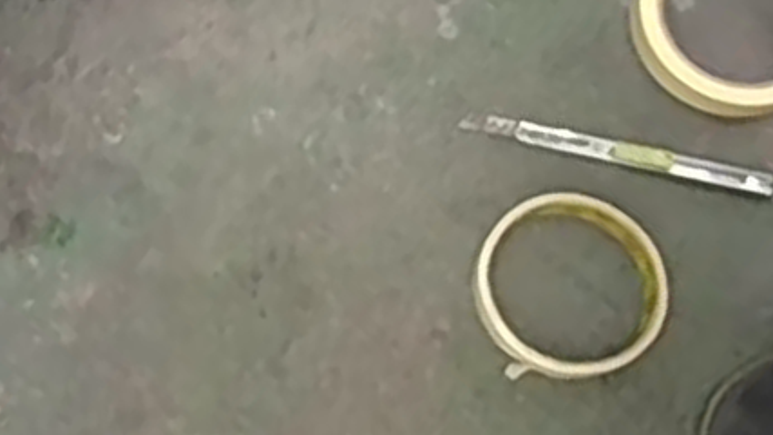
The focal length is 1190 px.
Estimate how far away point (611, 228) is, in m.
0.55
